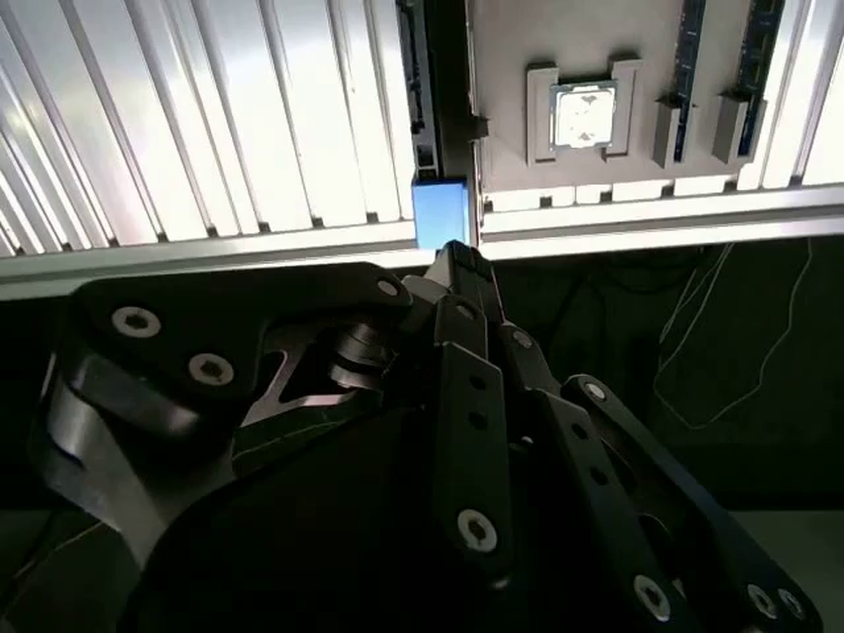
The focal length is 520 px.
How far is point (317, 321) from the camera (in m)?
0.101
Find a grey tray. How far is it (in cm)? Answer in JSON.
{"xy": [633, 54], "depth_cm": 29.5}
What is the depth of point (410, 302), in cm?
11.7
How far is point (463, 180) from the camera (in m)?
0.189
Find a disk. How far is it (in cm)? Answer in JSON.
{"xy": [439, 212], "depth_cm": 19.4}
